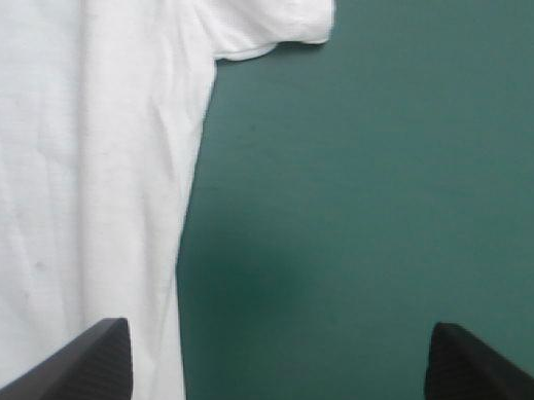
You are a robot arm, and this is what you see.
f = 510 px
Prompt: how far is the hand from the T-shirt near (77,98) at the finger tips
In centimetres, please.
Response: 18.4 centimetres from the fingertips.

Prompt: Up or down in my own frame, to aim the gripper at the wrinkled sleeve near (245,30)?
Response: Shift up.

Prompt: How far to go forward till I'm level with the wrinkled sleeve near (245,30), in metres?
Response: The wrinkled sleeve near (245,30) is 0.167 metres ahead.

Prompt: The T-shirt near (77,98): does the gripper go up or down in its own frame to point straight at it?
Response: Shift up.

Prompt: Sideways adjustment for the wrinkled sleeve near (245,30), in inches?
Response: 0.6 inches left, approximately.

